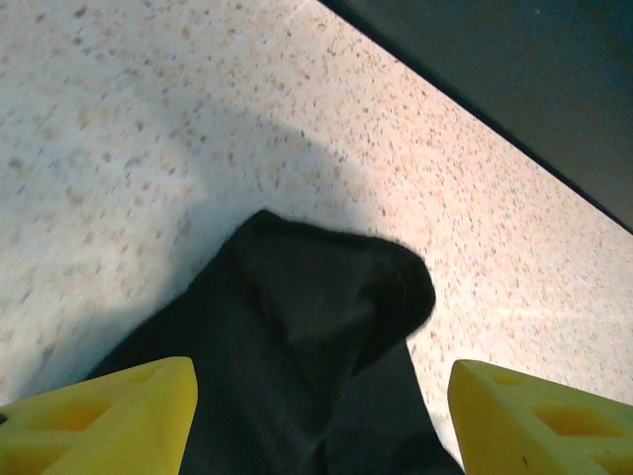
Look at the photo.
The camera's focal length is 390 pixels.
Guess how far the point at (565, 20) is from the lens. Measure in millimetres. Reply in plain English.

In this image, the depth of the point at (565, 20) is roughly 209 mm.

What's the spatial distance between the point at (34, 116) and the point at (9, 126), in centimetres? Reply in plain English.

The Euclidean distance from the point at (34, 116) to the point at (9, 126) measures 0.8 cm.

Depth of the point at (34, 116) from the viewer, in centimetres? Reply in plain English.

The range from the camera to the point at (34, 116) is 13.6 cm.

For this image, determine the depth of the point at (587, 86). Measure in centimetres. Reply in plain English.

In this image, the depth of the point at (587, 86) is roughly 24.9 cm.

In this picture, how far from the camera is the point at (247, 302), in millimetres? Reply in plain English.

Looking through the camera, the point at (247, 302) is about 153 mm away.

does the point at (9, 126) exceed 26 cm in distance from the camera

nope

